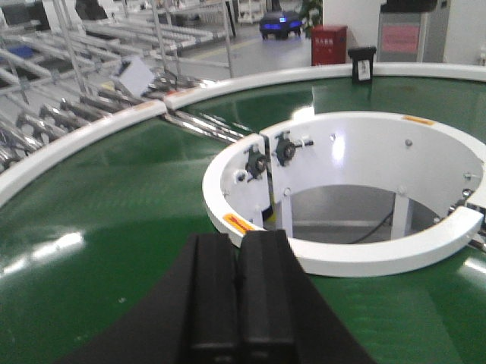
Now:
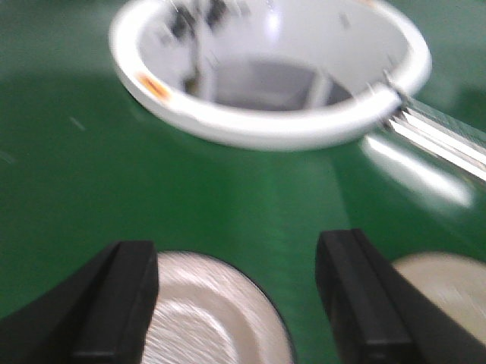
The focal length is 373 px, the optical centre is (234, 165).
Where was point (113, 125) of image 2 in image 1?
hidden
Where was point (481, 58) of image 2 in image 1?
out of view
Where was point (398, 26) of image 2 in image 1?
[464, 143]
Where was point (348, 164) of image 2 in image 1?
[442, 287]
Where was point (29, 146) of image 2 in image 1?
[135, 285]
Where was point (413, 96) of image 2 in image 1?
out of view
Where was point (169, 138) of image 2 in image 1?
hidden
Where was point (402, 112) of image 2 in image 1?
out of view
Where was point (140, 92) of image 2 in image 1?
[227, 229]
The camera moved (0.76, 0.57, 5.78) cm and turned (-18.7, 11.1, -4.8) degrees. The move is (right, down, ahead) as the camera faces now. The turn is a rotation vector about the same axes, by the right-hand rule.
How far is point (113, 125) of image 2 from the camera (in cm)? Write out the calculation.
In image 1: hidden, so can't triangulate
Estimated depth ≈ 58.1 cm
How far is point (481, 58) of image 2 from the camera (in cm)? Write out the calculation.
In image 1: out of view, so can't triangulate
Estimated depth ≈ 81.8 cm
